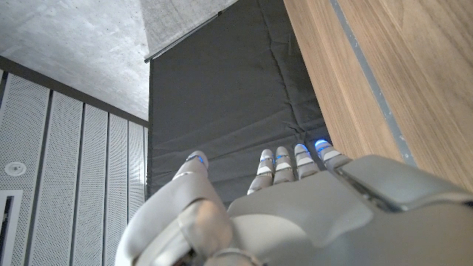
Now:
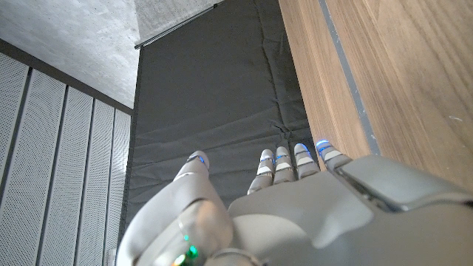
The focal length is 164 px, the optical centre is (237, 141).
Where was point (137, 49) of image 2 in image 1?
[147, 62]
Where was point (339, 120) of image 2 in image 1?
[361, 121]
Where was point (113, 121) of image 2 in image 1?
[127, 133]
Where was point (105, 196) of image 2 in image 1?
[125, 206]
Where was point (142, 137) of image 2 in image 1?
[159, 147]
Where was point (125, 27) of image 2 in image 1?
[135, 43]
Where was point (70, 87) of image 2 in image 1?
[87, 104]
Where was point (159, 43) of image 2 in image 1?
[167, 55]
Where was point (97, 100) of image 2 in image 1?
[111, 114]
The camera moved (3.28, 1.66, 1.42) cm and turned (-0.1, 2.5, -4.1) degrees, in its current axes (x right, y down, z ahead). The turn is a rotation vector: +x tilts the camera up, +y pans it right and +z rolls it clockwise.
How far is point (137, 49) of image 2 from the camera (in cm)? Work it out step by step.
Same point in image 1: (147, 62)
Lens distortion: small, but non-square pixels can throw off triangulation
Depth by eye: about 111.3 cm
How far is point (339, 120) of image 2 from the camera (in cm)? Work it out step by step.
Same point in image 1: (361, 121)
Lens distortion: small
Without the rotation = (361, 121) rotated by (0.1, -2.5, 4.1) degrees = (351, 130)
Shift in x = 351 - 339 = 12 px
Pixels from centre = 351 - 237 = 114 px
Depth = (focal length * move right - pixels from centre * move ahead) / shift = (164 * 3.28 - 114 * 1.42) / 12 = (537.92 - 161.88) / 12 = 376.04 / 12 = 31.3 cm
